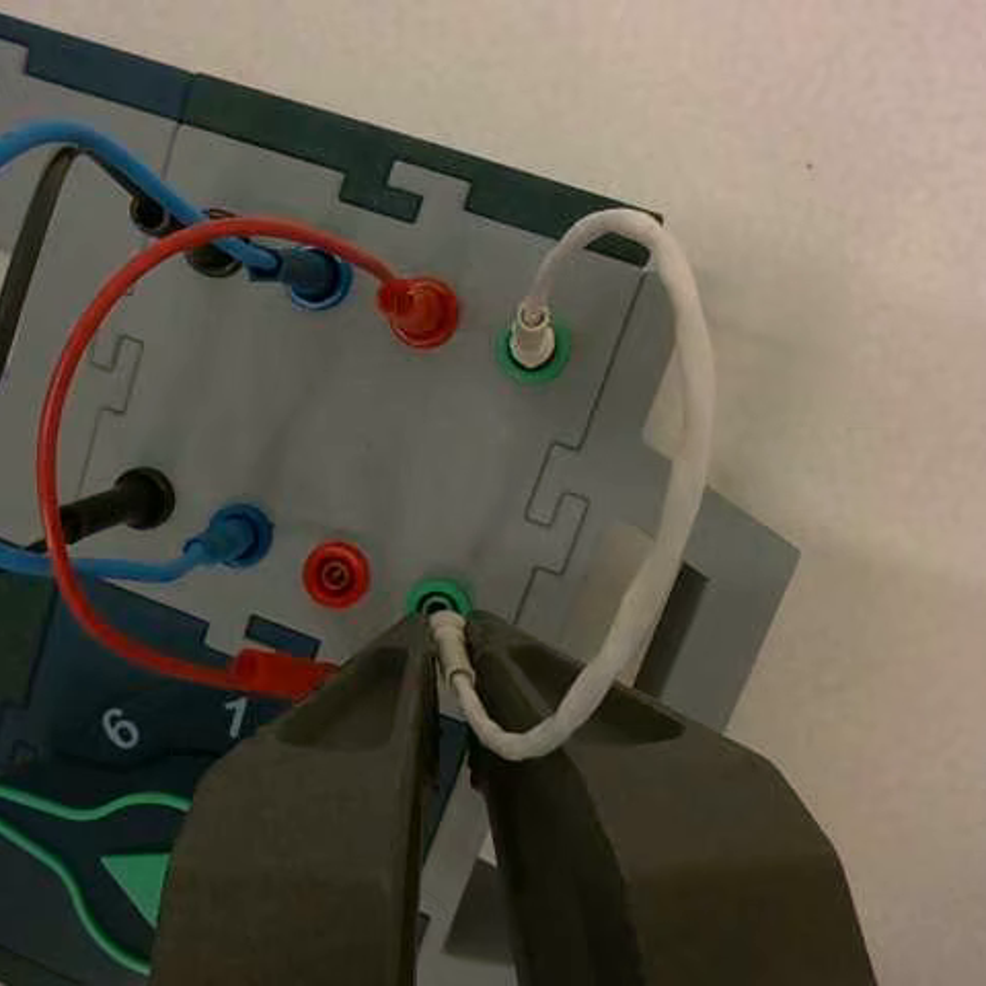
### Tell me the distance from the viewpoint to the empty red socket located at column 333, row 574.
about 18.3 cm

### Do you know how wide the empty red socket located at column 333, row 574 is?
about 1.4 cm

